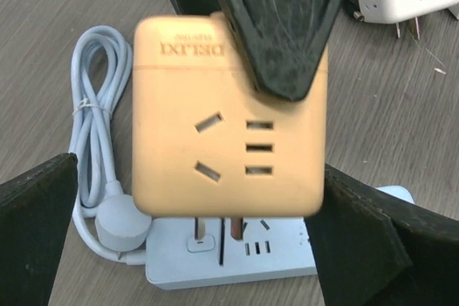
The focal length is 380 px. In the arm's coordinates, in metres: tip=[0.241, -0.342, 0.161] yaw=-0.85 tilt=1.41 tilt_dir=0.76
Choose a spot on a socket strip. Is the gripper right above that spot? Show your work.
Socket strip: at (189, 262)
Going straight down, the gripper lands at: (187, 164)
Error right in the picture ≈ -0.026 m
Error up in the picture ≈ -0.017 m
Picture right, in the arm's axes = (cos(yaw), sin(yaw)) = (cos(-0.85), sin(-0.85)) = (0.660, -0.751)
Picture up, in the arm's axes = (-sin(yaw), cos(yaw)) = (0.751, 0.660)
Move = error right × picture right + error up × picture up = -0.026 × (0.660, -0.751) + (-0.017) × (0.751, 0.660) = (-0.030, 0.008) m
Goal = tip + move = (0.241, -0.342) + (-0.030, 0.008) = (0.211, -0.334) m
Length of the move = √((-0.030)² + 0.008²) = 0.031 m
Lined up (within 0.02 m)? 0.031 ≥ 0.02, so no
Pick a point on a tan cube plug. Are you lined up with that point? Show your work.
Tan cube plug: at (228, 143)
Going straight down, the gripper lands at: (187, 164)
Error right in the picture ≈ 0.022 m
Error up in the picture ≈ -0.014 m (as if seen from straight overhead; perspective puts the point's pixel above the landing spot)
Picture right, in the arm's axes = (cos(yaw), sin(yaw)) = (cos(-0.85), sin(-0.85)) = (0.660, -0.751)
Picture up, in the arm's axes = (-sin(yaw), cos(yaw)) = (0.751, 0.660)
Move = error right × picture right + error up × picture up = 0.022 × (0.660, -0.751) + (-0.014) × (0.751, 0.660) = (0.004, -0.026) m
Goal = tip + move = (0.241, -0.342) + (0.004, -0.026) = (0.245, -0.368) m
Length of the move = √(0.004² + (-0.026)²) = 0.026 m
Lined up (within 0.02 m)? 0.026 ≥ 0.02, so no
